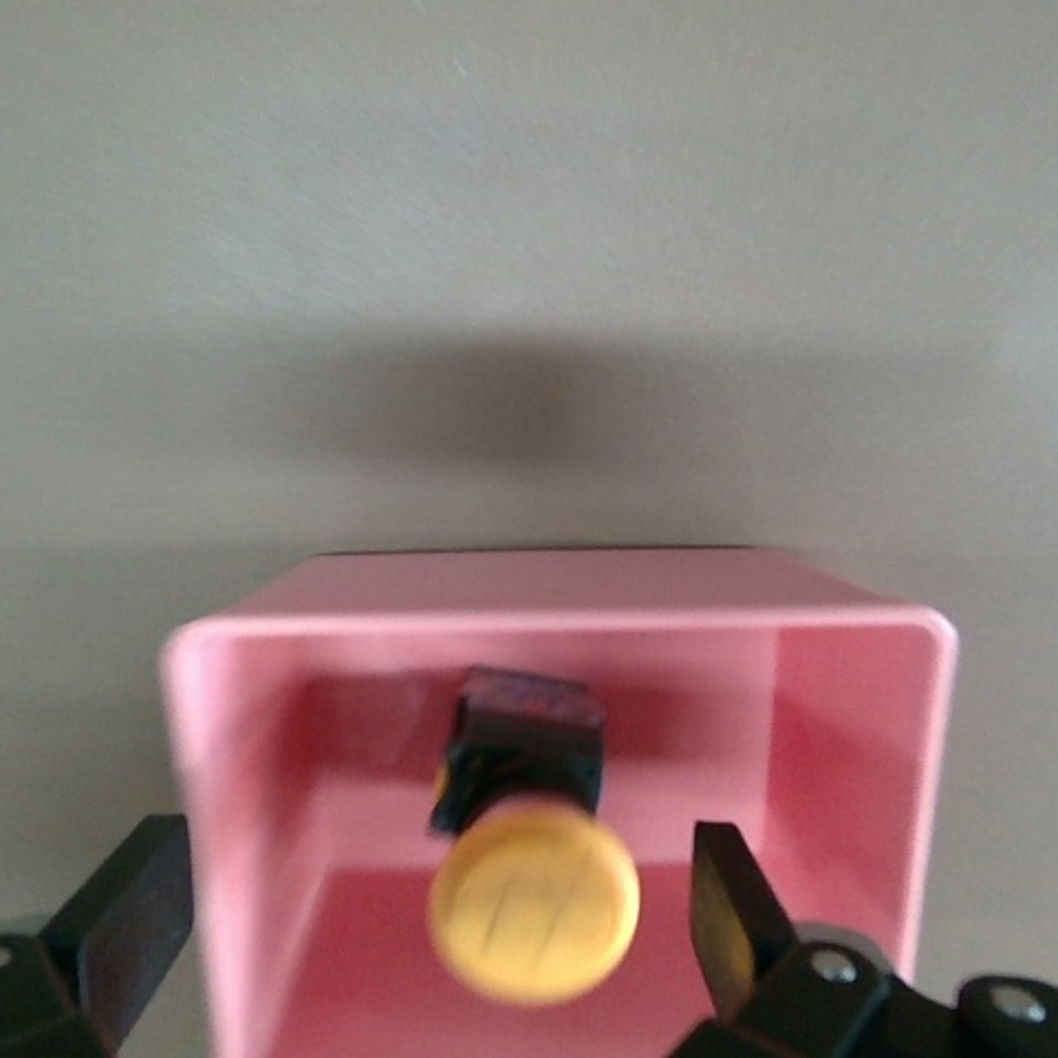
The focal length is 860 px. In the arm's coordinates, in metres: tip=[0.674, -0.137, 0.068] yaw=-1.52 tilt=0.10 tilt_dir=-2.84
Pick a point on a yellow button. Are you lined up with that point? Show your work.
Yellow button: pixel (534, 900)
Where the gripper would land: (449, 842)
Error right in the picture ≈ 0.015 m
Error up in the picture ≈ -0.007 m
Picture right, in the arm's axes = (cos(yaw), sin(yaw)) = (cos(-1.52), sin(-1.52)) = (0.051, -0.999)
Picture up, in the arm's axes = (-sin(yaw), cos(yaw)) = (0.999, 0.051)
Move = error right * picture right + error up * picture up = 0.015 * (0.051, -0.999) + (-0.007) * (0.999, 0.051) = (-0.006, -0.015) m
Target = tip + move = (0.674, -0.137) + (-0.006, -0.015) = (0.668, -0.152) m
Distance to move = sqrt((-0.006)^2 + (-0.015)^2) = 0.016 m
Lined up (within 0.02 m)? 0.016 < 0.02, so yes
